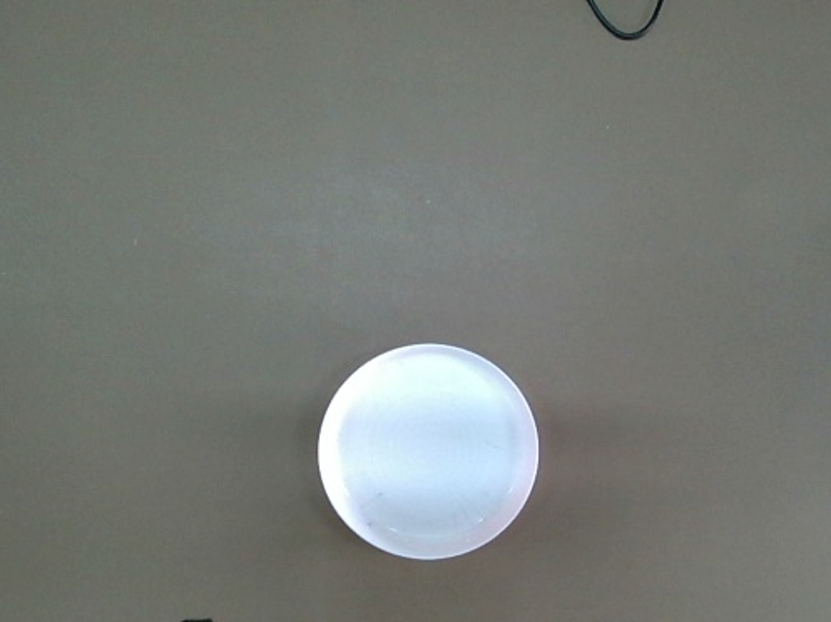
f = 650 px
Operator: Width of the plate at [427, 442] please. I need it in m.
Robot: 0.186
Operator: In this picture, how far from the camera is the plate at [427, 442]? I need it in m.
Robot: 0.560
